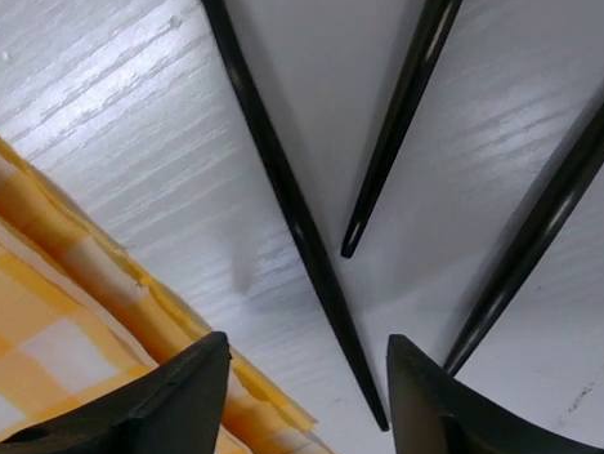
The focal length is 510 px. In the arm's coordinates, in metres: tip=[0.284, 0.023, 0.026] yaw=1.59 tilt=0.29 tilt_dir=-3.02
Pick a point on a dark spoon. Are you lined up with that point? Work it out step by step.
Dark spoon: at (573, 177)
Spot straight below the gripper: (309, 311)
Error right in the picture ≈ 0.071 m
Error up in the picture ≈ 0.048 m
Picture right, in the arm's axes = (cos(yaw), sin(yaw)) = (cos(1.59), sin(1.59)) = (-0.019, 1.000)
Picture up, in the arm's axes = (-sin(yaw), cos(yaw)) = (-1.000, -0.019)
Move = error right × picture right + error up × picture up = 0.071 × (-0.019, 1.000) + 0.048 × (-1.000, -0.019) = (-0.049, 0.070) m
Goal = tip + move = (0.284, 0.023) + (-0.049, 0.070) = (0.235, 0.093) m
Distance to move = √((-0.049)² + 0.070²) = 0.085 m
Lined up (within 0.02 m)? 0.085 ≥ 0.02, so no
